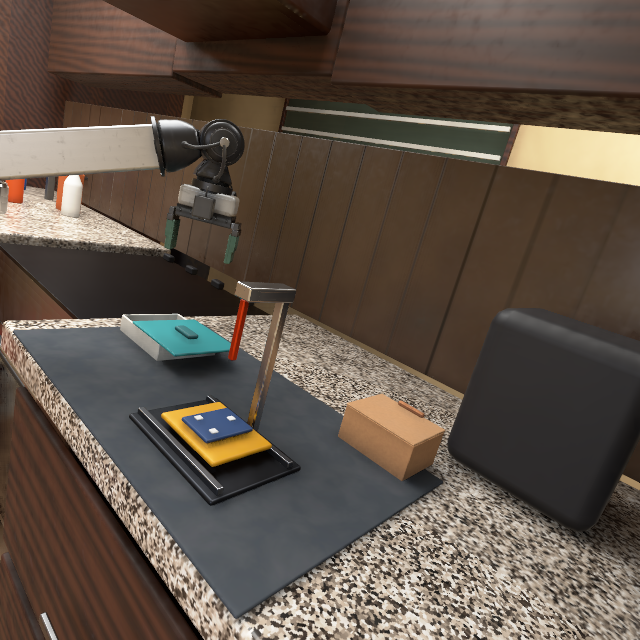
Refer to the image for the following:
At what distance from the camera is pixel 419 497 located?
0.63m

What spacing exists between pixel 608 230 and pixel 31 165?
3.329 feet

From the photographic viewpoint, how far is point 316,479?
608 mm

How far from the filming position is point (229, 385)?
2.667ft

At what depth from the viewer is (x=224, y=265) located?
169.3cm

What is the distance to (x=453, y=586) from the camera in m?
0.49

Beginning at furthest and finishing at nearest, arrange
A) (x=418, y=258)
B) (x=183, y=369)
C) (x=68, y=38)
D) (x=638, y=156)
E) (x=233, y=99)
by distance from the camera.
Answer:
(x=233, y=99)
(x=68, y=38)
(x=638, y=156)
(x=418, y=258)
(x=183, y=369)

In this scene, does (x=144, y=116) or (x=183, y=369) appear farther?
(x=144, y=116)

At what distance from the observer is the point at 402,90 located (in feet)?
3.53

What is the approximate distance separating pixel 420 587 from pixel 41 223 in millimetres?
1892

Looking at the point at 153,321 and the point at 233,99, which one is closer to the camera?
the point at 153,321

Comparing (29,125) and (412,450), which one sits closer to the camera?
(412,450)

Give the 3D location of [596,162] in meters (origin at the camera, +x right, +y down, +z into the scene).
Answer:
(1.266, -0.721, 2.043)

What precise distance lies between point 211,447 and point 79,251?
136.3 centimetres

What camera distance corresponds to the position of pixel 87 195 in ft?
8.23

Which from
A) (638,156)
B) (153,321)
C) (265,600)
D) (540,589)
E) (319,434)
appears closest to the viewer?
(265,600)

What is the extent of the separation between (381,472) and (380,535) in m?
0.13

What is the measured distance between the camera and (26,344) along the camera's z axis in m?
0.76

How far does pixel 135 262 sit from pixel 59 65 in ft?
5.16

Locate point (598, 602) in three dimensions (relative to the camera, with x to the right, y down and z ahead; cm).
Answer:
(33.0, 33.5, 52.9)

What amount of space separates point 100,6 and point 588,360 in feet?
8.35

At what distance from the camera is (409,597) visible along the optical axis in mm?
464

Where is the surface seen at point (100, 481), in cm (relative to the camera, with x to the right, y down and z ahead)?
(-27.9, 20.6, 56.8)
